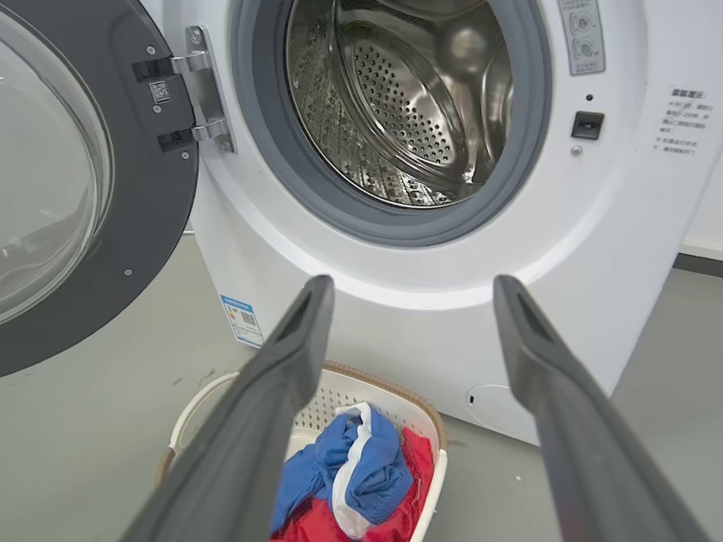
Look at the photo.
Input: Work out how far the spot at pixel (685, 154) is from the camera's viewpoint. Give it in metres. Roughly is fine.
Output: 0.28 metres
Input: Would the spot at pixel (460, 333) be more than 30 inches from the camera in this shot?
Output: nope
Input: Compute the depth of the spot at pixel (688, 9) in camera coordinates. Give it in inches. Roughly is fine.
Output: 9 inches
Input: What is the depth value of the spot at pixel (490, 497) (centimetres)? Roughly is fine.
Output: 55 centimetres
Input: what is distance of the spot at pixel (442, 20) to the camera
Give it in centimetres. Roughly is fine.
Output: 67 centimetres
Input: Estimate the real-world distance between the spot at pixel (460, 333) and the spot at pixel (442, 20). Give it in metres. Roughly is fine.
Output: 0.53 metres
